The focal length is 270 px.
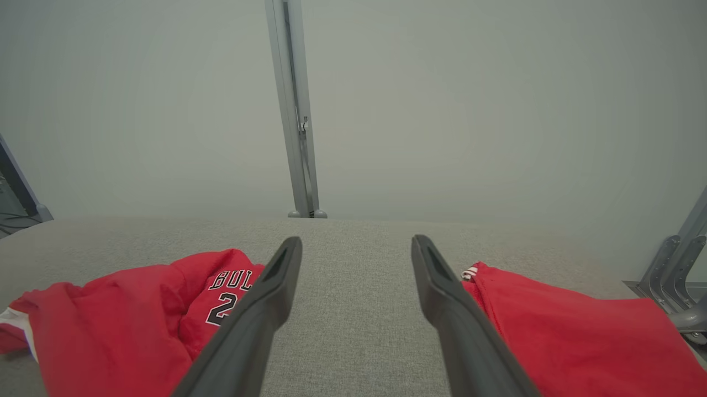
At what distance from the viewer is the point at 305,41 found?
601 millimetres

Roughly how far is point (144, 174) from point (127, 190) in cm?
10.2

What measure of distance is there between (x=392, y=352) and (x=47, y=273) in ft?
1.524

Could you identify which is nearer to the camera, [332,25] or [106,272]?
[106,272]

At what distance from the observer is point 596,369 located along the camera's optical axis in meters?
0.203

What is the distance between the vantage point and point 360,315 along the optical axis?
0.914ft

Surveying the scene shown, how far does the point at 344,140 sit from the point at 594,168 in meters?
0.600

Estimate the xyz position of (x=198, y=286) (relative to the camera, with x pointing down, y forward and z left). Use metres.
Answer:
(0.060, 0.249, 0.141)

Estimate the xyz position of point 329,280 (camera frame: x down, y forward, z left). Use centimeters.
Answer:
(7.1, 32.6, 2.7)

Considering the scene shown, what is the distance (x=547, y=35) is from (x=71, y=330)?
0.834m

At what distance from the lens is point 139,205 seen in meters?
0.879

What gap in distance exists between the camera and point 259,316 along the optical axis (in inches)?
2.82

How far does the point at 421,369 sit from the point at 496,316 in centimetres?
7.7

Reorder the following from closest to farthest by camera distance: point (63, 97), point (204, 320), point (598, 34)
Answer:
point (204, 320), point (598, 34), point (63, 97)

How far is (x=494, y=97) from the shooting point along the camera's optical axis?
1.948 feet

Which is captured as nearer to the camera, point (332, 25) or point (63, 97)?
point (332, 25)

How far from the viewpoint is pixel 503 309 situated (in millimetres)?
237

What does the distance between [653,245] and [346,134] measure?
85.8 centimetres

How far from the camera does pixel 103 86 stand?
701mm

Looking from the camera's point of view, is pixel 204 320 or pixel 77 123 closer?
pixel 204 320

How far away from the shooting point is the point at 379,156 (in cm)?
70.1

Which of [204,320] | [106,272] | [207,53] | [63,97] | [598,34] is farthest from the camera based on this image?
[63,97]

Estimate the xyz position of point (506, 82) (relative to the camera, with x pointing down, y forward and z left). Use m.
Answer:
(-0.298, 0.577, -0.333)
